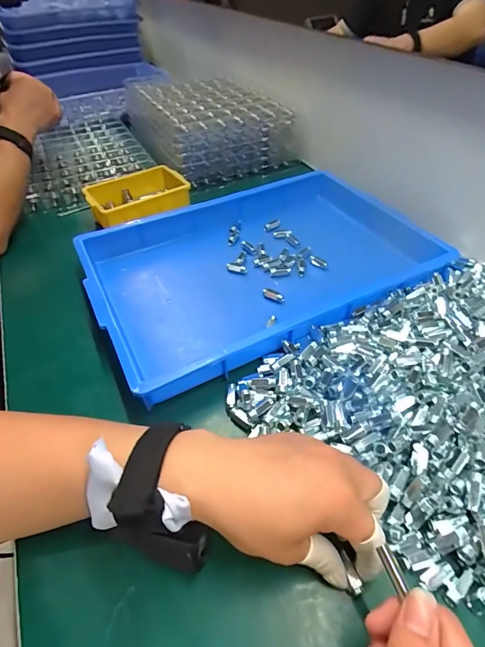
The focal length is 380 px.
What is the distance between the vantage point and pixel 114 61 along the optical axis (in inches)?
43.06

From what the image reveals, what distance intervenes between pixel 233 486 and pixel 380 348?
214 millimetres

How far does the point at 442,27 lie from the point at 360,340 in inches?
40.17

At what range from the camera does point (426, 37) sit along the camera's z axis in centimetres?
93.5

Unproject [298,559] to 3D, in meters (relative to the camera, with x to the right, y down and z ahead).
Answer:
(0.037, 0.153, 0.250)

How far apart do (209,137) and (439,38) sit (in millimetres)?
756

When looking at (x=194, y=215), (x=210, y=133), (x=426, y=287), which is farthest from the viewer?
(x=210, y=133)

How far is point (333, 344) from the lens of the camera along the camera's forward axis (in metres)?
0.398

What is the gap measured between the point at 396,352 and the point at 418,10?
1381mm

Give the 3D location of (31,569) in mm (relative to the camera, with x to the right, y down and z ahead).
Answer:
(-151, 176, 284)

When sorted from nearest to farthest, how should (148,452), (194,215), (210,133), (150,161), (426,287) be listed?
(148,452)
(426,287)
(194,215)
(210,133)
(150,161)

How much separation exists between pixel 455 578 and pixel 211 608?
6.81 inches

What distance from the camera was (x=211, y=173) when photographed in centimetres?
68.7

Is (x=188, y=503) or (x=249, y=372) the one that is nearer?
(x=188, y=503)

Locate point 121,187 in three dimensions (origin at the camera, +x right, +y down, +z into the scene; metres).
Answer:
(-0.198, -0.225, 0.625)

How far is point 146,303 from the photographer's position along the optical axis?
48.7 centimetres

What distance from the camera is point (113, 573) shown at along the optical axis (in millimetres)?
286

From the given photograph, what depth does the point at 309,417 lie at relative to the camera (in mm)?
362

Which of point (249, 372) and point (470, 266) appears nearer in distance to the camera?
point (249, 372)

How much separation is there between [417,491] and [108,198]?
1.933 ft

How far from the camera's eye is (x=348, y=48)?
517 millimetres

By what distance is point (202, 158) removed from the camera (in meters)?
0.660

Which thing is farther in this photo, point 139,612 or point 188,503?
point 139,612
